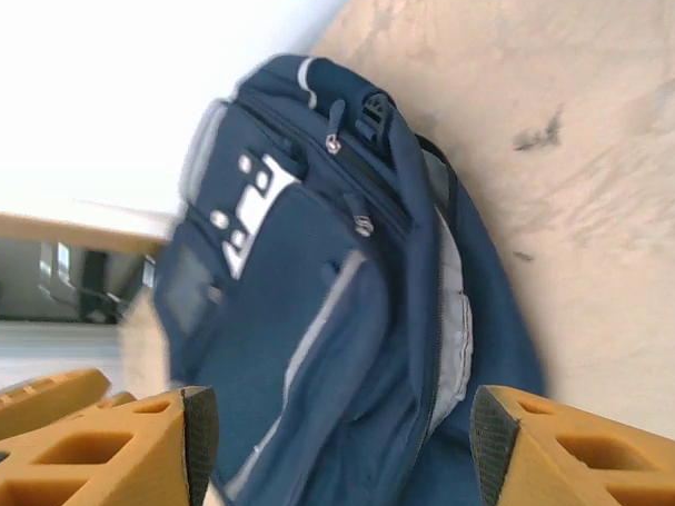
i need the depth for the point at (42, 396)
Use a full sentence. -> The point at (42, 396) sits 0.222 meters from the camera.
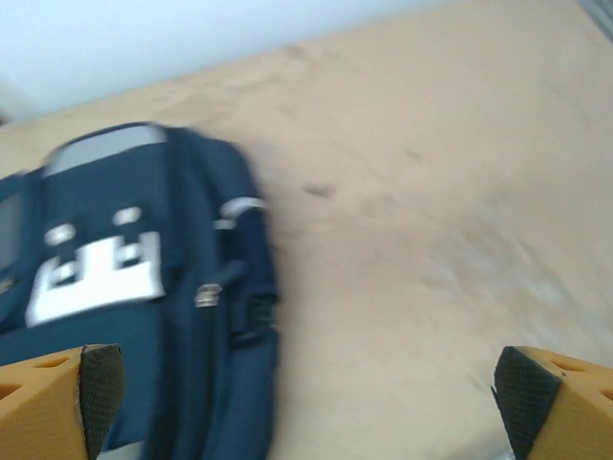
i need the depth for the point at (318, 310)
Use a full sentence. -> The point at (318, 310) sits 0.318 meters from the camera.
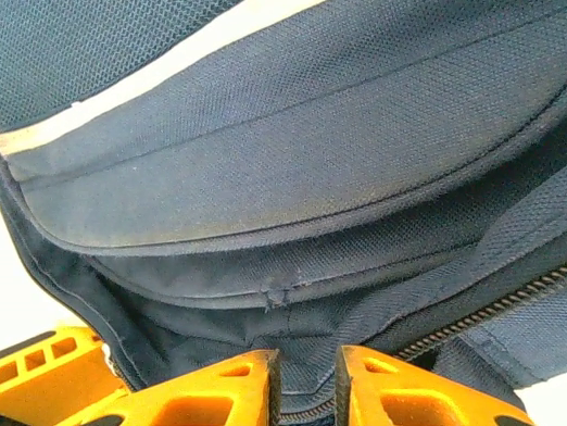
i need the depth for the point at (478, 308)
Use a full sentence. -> The point at (478, 308) sits 0.085 meters from the camera.
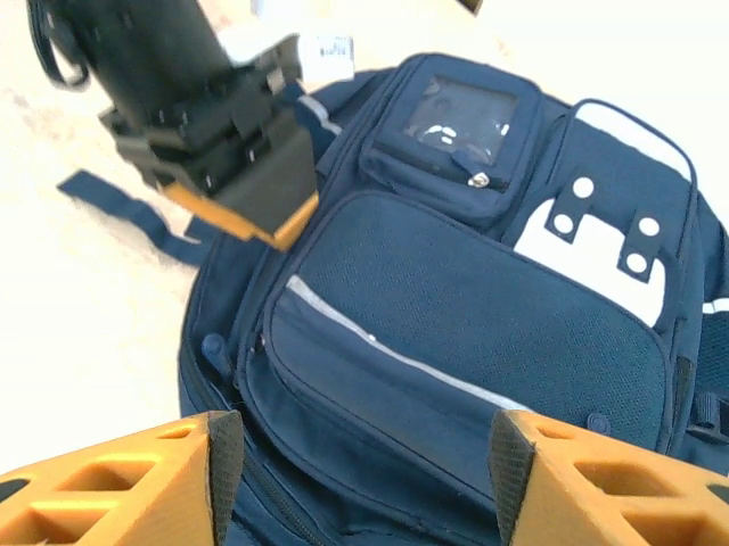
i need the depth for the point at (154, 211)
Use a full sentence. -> The point at (154, 211) sits 0.337 meters from the camera.
